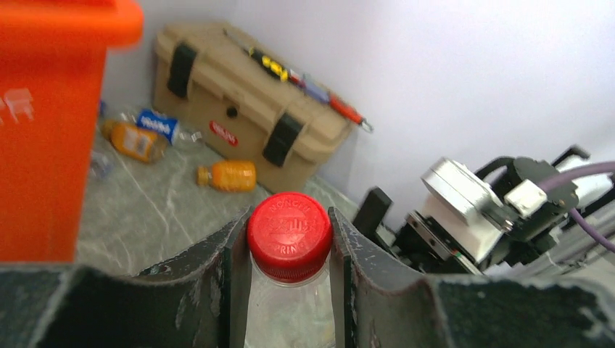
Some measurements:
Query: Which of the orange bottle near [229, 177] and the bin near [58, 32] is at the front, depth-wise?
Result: The bin, by the look of it.
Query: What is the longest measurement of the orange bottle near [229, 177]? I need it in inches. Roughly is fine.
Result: About 5 in, I think.
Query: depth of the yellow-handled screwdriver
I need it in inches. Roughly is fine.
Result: Close to 26 in.
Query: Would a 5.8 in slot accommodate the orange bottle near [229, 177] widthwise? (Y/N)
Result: Y
